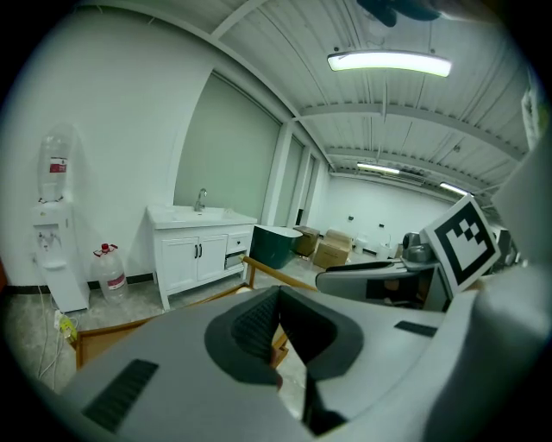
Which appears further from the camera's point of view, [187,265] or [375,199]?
[375,199]

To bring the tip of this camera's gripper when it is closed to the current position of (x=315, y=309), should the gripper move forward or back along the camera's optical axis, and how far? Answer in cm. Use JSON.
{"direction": "back", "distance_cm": 4.2}

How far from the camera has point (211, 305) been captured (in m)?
0.072

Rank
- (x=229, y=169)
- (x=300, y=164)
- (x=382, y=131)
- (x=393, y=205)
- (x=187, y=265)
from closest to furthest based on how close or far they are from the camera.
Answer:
(x=187, y=265) < (x=229, y=169) < (x=382, y=131) < (x=300, y=164) < (x=393, y=205)

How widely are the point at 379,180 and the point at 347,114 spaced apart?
2.923 m

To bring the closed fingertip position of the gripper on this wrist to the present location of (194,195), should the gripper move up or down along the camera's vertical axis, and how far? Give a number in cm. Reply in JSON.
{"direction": "up", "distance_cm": 37.1}

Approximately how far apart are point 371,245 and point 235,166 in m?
4.714

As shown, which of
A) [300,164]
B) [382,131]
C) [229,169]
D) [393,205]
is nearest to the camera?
[229,169]

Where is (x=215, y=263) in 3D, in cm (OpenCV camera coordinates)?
(-58.2, 39.8, 115.9)

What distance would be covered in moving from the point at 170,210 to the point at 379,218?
207.82 inches

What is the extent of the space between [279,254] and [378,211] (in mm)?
3973

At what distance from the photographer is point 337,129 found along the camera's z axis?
2.349 m

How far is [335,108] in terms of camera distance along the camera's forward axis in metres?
1.605

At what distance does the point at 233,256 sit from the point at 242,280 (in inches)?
15.98

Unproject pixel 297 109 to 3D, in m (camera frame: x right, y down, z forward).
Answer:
(0.406, -2.047, 1.889)

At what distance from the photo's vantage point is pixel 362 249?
3774mm

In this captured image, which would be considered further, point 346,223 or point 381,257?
point 346,223

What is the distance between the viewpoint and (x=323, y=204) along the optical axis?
184.41 inches

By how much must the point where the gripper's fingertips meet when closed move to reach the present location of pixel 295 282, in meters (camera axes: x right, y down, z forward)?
(0.062, 0.159, 0.321)

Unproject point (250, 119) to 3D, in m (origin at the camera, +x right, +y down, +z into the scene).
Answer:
(-0.376, -1.556, 1.644)

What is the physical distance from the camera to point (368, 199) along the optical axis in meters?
3.899

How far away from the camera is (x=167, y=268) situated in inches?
31.25

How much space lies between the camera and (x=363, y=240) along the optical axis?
3.714m

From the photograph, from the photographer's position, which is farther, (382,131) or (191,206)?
(382,131)

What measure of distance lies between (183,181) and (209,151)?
477mm

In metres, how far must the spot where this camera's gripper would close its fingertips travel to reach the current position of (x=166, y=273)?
1.137

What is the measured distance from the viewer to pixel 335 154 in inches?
126.81
